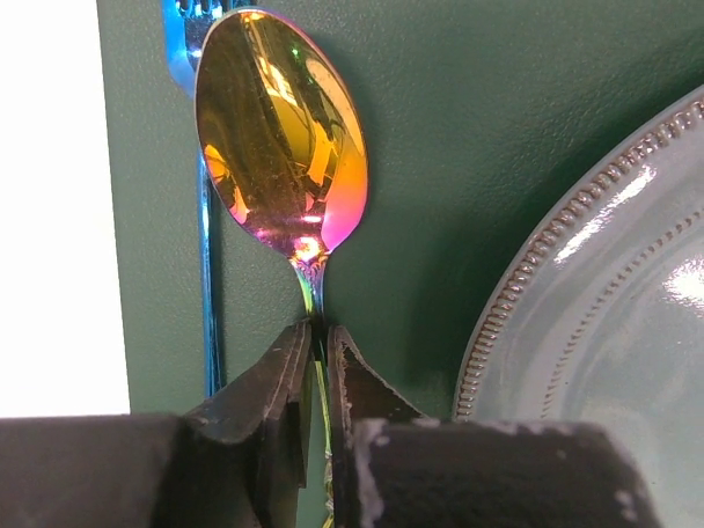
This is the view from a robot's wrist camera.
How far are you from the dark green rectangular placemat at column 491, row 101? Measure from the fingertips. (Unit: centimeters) 8 cm
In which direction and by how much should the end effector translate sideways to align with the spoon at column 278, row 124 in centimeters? Left by 1 cm
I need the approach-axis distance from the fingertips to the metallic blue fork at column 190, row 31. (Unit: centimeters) 4 cm
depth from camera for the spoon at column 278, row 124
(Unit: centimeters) 11 cm
